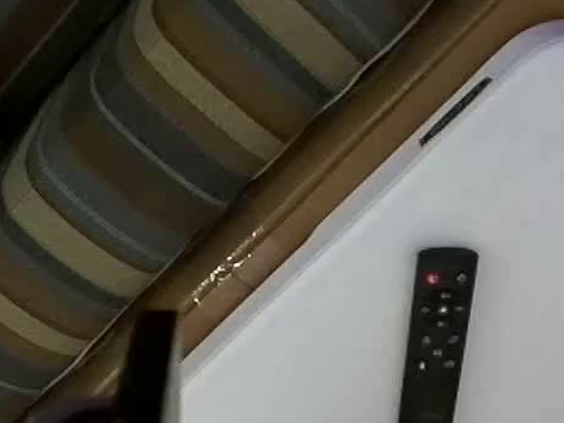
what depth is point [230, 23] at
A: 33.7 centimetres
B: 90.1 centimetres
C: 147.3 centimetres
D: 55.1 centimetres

D

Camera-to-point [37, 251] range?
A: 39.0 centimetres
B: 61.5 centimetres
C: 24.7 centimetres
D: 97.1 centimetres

B

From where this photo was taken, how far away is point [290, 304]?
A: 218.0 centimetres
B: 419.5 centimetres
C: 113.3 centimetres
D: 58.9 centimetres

D

